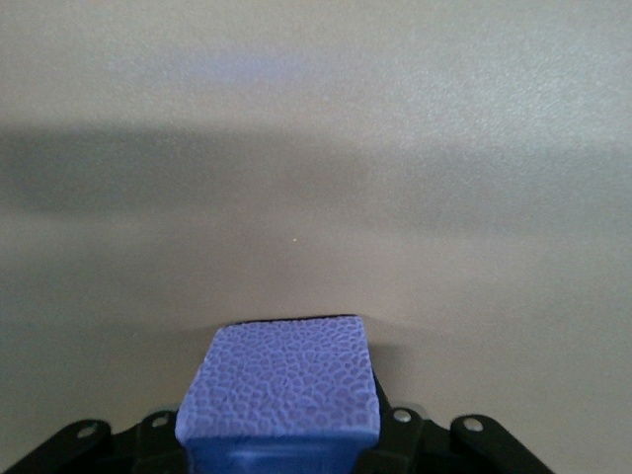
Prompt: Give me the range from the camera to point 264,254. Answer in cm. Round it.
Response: 15 centimetres

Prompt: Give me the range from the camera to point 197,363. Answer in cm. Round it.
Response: 16 centimetres

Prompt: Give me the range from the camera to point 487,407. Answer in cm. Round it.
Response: 16 centimetres

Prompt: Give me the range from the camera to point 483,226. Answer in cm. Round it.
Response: 14 centimetres

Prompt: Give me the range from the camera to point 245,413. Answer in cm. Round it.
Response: 10 centimetres

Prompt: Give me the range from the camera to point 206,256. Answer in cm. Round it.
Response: 15 centimetres

